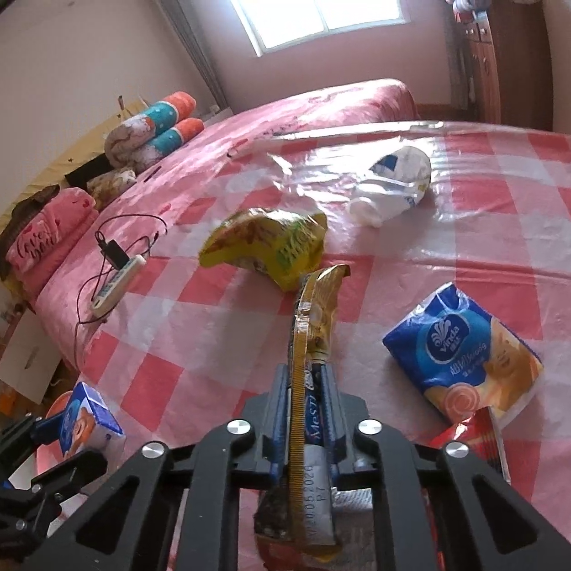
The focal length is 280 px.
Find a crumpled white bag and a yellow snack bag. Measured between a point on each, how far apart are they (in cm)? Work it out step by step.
Crumpled white bag: pixel (393, 187), depth ≈ 20.3 cm
Yellow snack bag: pixel (270, 246), depth ≈ 19.0 cm
Offset in the image plane ≈ 10.7 cm
Depth offset = 20.3 - 19.0 = 1.3 cm
Total distance = √(offset in the image plane² + depth offset²) = √(10.7² + 1.3²) = 10.8 cm
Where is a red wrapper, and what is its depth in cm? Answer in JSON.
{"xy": [475, 438], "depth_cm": 9.0}
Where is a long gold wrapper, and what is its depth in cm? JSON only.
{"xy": [314, 319], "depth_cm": 13.2}
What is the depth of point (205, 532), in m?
0.04
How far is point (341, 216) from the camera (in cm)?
23.1
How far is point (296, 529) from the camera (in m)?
0.07
